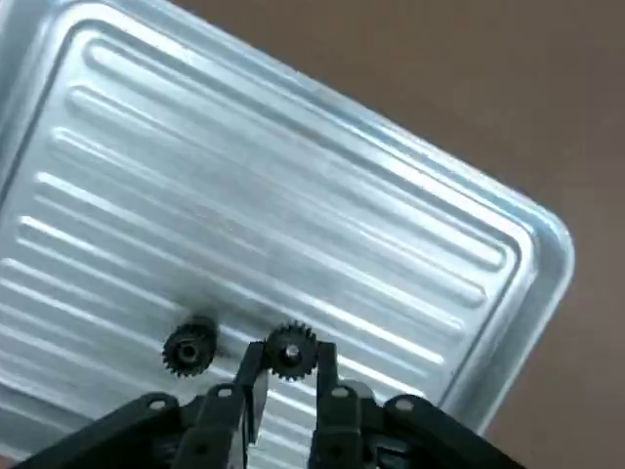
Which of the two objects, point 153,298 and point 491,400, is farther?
point 491,400

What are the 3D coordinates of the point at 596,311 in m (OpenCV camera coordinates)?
(0.138, 0.035, 0.184)

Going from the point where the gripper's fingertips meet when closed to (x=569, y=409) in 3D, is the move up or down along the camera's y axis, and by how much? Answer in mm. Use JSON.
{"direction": "down", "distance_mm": 35}

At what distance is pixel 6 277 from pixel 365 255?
14.9 centimetres

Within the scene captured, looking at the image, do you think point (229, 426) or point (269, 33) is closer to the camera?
point (229, 426)

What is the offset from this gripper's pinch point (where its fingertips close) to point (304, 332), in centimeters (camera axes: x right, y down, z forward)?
(0.4, -1.2, 0.4)

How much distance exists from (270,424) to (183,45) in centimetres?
16.5

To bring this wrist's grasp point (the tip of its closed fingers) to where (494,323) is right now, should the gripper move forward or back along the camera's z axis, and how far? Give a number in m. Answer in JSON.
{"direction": "forward", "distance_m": 0.023}

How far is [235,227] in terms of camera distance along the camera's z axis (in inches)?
6.21

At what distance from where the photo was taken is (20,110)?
14.4cm

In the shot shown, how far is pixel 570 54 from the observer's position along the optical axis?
6.52 inches

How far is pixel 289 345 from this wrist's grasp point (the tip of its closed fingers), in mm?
9

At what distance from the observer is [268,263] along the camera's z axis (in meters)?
0.161

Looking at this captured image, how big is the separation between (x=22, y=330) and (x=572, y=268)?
0.243m

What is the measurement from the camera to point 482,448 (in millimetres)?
85

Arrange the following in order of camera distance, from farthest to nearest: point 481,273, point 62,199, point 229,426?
point 481,273
point 62,199
point 229,426

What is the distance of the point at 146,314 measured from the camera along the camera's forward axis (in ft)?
0.530

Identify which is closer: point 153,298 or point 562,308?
point 153,298

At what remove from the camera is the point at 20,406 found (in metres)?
0.161

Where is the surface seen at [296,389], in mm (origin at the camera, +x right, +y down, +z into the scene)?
(-8, 69, 174)

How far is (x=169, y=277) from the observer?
6.27 inches

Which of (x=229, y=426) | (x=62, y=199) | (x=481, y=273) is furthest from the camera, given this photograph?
(x=481, y=273)

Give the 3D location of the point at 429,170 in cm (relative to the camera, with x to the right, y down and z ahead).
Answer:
(5.0, -3.0, 16.4)

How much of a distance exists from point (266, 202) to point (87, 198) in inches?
2.83

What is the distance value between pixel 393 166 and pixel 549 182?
75mm

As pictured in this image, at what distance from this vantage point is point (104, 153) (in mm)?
150

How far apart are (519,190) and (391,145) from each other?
0.216ft
